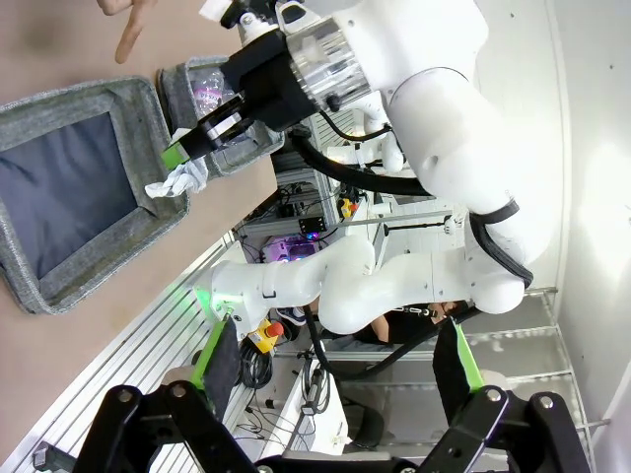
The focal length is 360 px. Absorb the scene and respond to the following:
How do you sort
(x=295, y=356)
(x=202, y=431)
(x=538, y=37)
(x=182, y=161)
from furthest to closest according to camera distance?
(x=538, y=37) → (x=295, y=356) → (x=182, y=161) → (x=202, y=431)

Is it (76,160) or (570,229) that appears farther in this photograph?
(570,229)

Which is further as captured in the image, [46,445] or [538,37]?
[538,37]

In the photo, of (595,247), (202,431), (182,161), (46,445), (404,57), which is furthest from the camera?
(595,247)

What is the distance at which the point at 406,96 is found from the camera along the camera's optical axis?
29.9cm

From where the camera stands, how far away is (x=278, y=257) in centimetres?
267.7

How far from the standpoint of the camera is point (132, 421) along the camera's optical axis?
0.271 ft

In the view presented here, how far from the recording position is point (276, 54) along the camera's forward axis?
291 millimetres

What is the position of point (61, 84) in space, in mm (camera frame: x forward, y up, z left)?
(358, 211, 346)

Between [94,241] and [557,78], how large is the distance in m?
2.904

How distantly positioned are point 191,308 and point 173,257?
26.7 centimetres

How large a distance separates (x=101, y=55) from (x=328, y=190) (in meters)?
1.460

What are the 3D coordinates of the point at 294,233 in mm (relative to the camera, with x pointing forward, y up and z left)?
(2027, 47, 143)

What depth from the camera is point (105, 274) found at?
0.362 meters

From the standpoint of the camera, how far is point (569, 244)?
2.550 meters

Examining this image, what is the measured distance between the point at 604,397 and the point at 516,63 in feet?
8.459

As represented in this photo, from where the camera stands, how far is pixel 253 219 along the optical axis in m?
2.174

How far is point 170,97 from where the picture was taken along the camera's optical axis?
537mm

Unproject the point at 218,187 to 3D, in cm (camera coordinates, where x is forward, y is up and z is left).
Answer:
(70.8, 11.0, 20.6)

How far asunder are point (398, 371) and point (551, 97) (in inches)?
95.78

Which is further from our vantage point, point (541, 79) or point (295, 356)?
point (541, 79)

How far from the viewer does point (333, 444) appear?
1.230 m

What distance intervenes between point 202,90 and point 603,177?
2.526 meters
